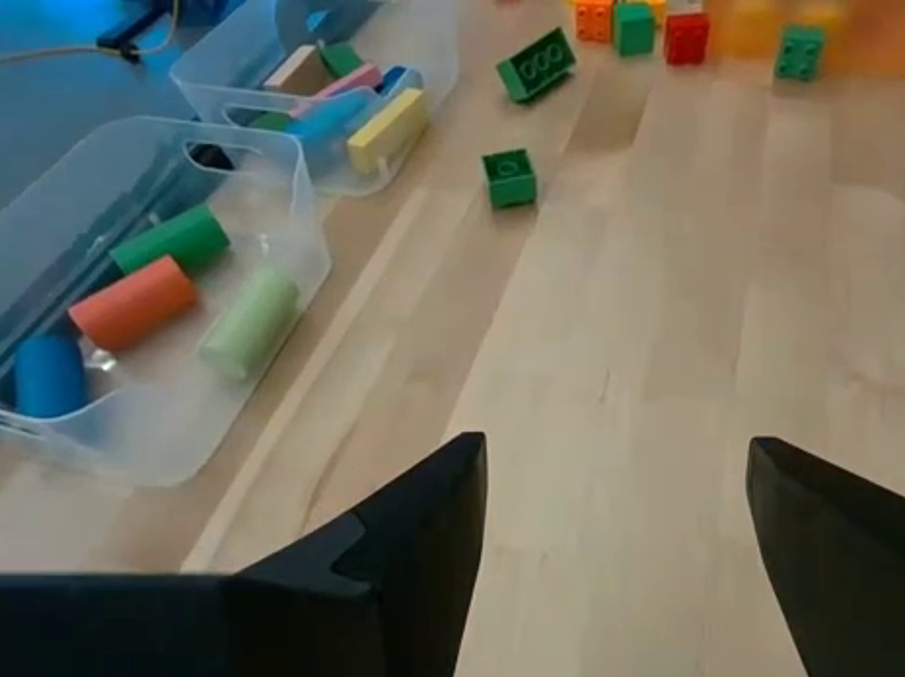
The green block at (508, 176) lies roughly 34.3 cm from the fingertips.
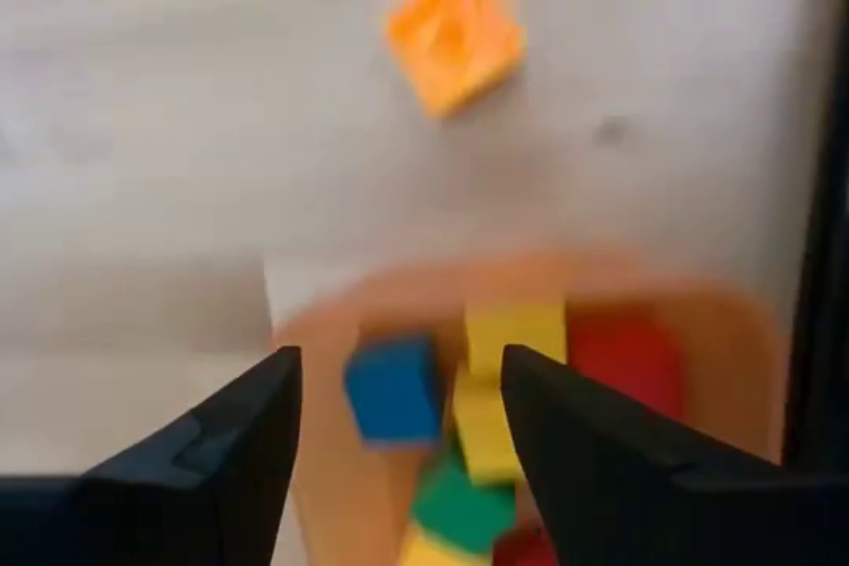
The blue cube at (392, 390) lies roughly 6.9 cm from the fingertips.
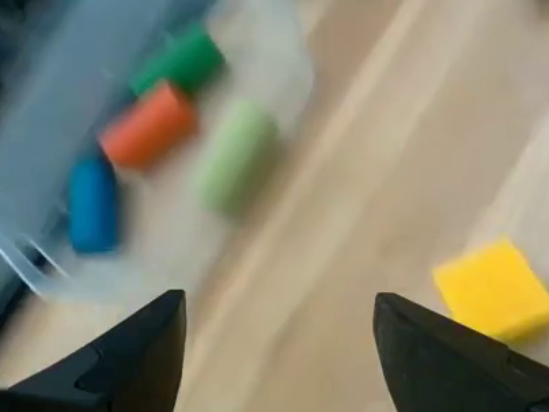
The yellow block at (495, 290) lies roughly 9.3 cm from the fingertips.
